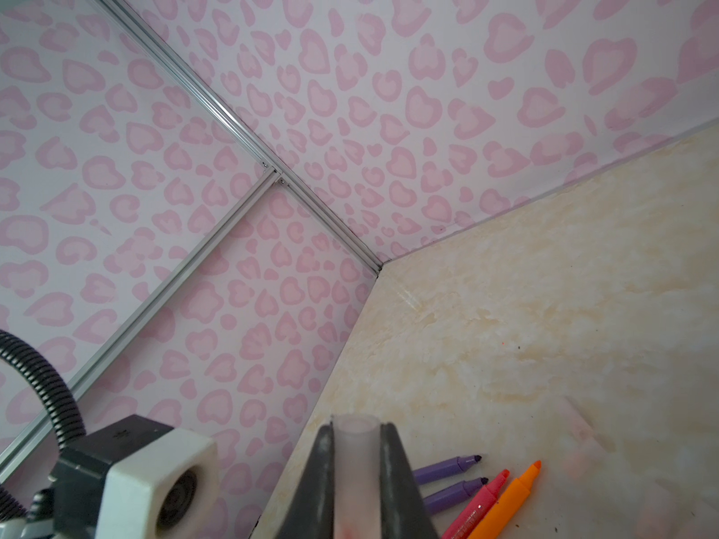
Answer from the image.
Comparing how far the spot at (78, 108) and the spot at (8, 406) are from the camera, the farther is the spot at (78, 108).
The spot at (8, 406) and the spot at (199, 504) are 63.5 centimetres apart.
The spot at (468, 512) sits 29.8 centimetres from the camera.
The distance from the camera to the spot at (199, 504) is 11.7 centimetres.
The estimated depth of the spot at (467, 79) from the camera is 49.9 centimetres.
The photo places the spot at (371, 105) at a depth of 60.4 centimetres.
